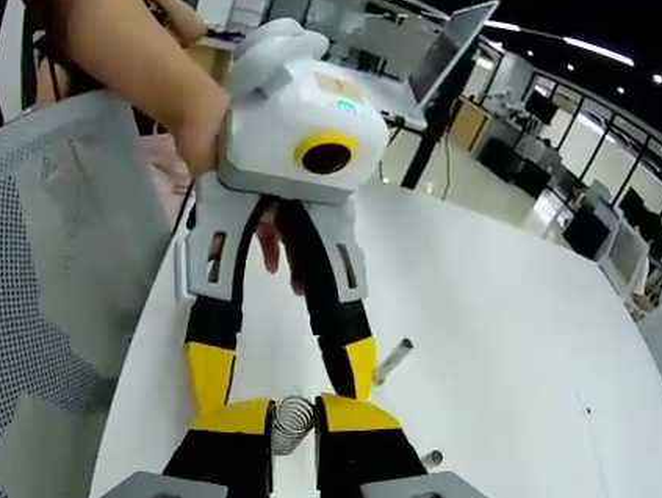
Looking through the camera, the spring at pixel (x=293, y=433) is about 4.4 inches away.
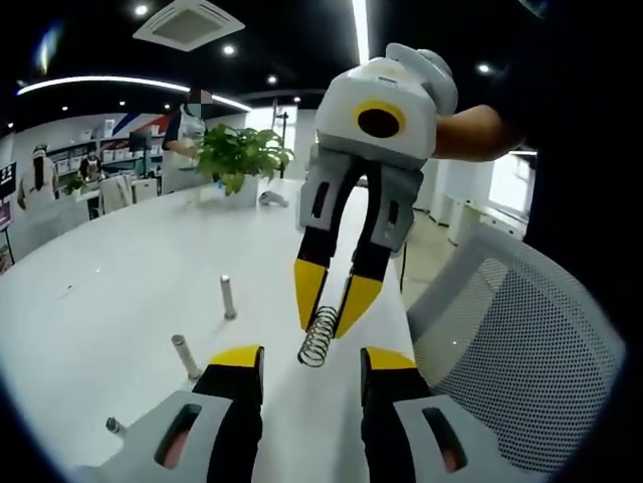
Looking through the camera, the pins at pixel (x=227, y=298) is about 9.0 inches away.
